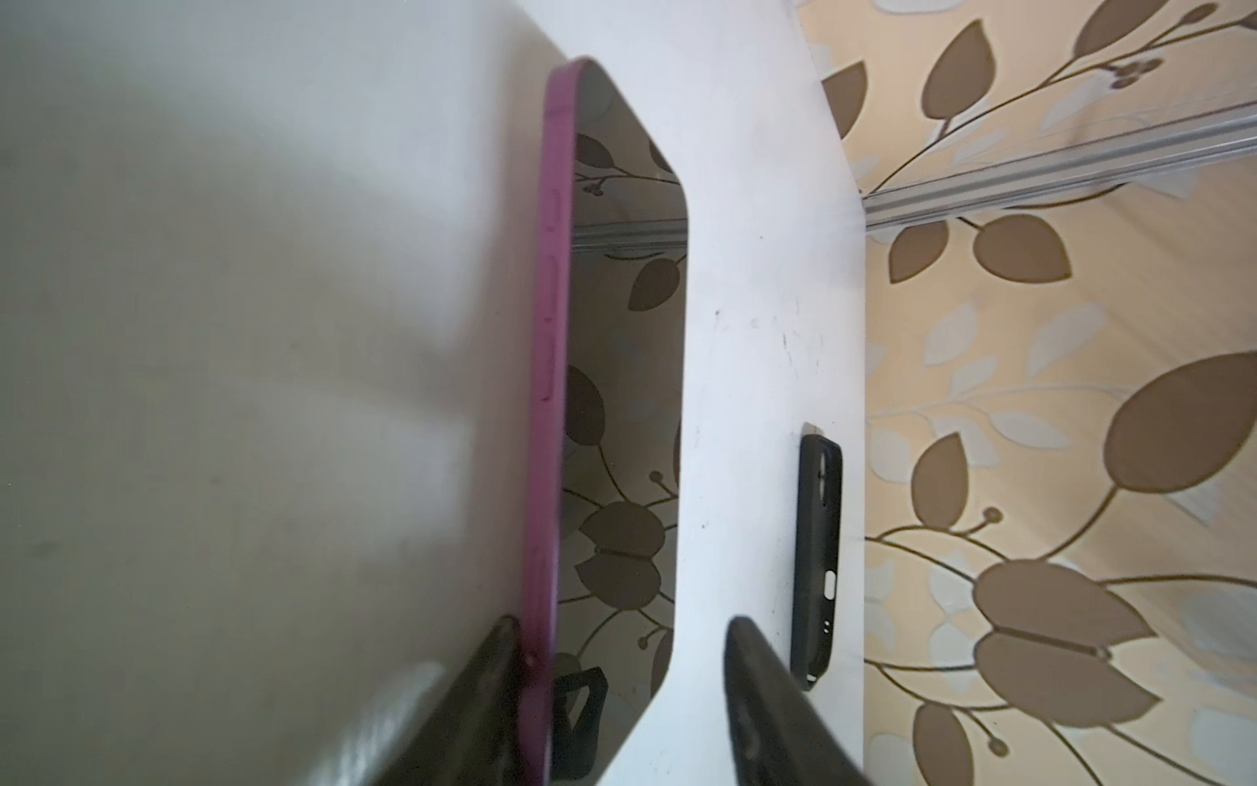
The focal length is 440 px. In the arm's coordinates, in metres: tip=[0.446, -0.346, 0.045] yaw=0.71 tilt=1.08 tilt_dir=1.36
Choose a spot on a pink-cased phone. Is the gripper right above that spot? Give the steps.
Pink-cased phone: at (539, 612)
Where the gripper would land: (555, 626)
Gap right in the picture ≈ -0.021 m
Gap up in the picture ≈ 0.013 m
Picture right, in the arm's axes = (cos(yaw), sin(yaw)) = (cos(0.71), sin(0.71)) = (0.758, 0.652)
Picture up, in the arm's axes = (-sin(yaw), cos(yaw)) = (-0.652, 0.758)
Move = gap right × picture right + gap up × picture up = -0.021 × (0.758, 0.652) + 0.013 × (-0.652, 0.758) = (-0.024, -0.004) m
Target = tip + move = (0.446, -0.346) + (-0.024, -0.004) = (0.422, -0.350) m
Length of the move = √((-0.024)² + (-0.004)²) = 0.024 m
Lined up (within 0.02 m)? 0.024 ≥ 0.02, so no
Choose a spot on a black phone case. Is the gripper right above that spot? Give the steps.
Black phone case: at (818, 451)
Where the gripper would land: (555, 626)
Gap right in the picture ≈ 0.251 m
Gap up in the picture ≈ 0.033 m
Picture right, in the arm's axes = (cos(yaw), sin(yaw)) = (cos(0.71), sin(0.71)) = (0.758, 0.652)
Picture up, in the arm's axes = (-sin(yaw), cos(yaw)) = (-0.652, 0.758)
Move = gap right × picture right + gap up × picture up = 0.251 × (0.758, 0.652) + 0.033 × (-0.652, 0.758) = (0.169, 0.189) m
Target = tip + move = (0.446, -0.346) + (0.169, 0.189) = (0.615, -0.157) m
Length of the move = √(0.169² + 0.189²) = 0.254 m
Lined up (within 0.02 m)? 0.254 ≥ 0.02, so no
